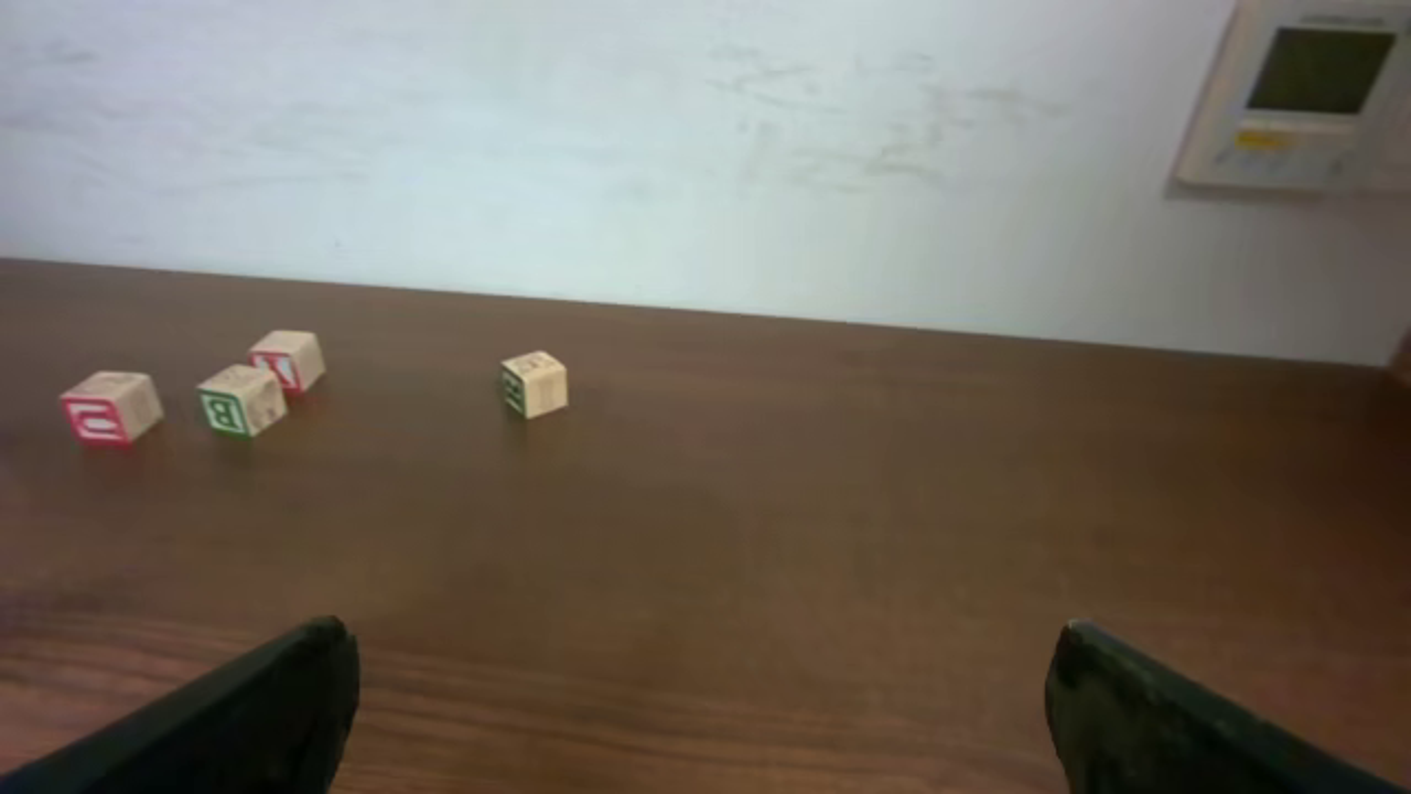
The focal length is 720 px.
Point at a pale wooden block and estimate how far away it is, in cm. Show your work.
Location: (532, 373)
Edge pixels: (528, 353), (542, 413)
Apparent size = √((542 - 528)² + (413 - 353)²) = 62 px
Real size ≈ 4.0 cm
Distance = focal length · real size / apparent size = 720 · 4.0 / 62 = 46.5 cm
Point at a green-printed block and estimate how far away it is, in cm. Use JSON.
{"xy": [223, 406], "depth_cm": 41.8}
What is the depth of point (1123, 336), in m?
0.622
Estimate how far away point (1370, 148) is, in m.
0.522
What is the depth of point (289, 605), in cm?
31.8
